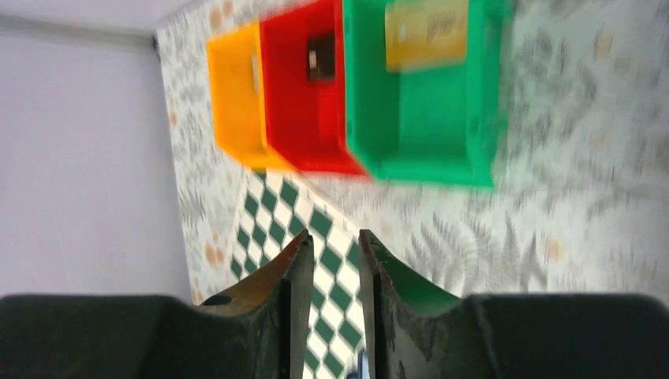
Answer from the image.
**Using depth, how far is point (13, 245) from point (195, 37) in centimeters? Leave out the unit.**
52.2

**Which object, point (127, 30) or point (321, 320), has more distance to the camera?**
point (127, 30)

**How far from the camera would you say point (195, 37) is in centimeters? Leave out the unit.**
61.2

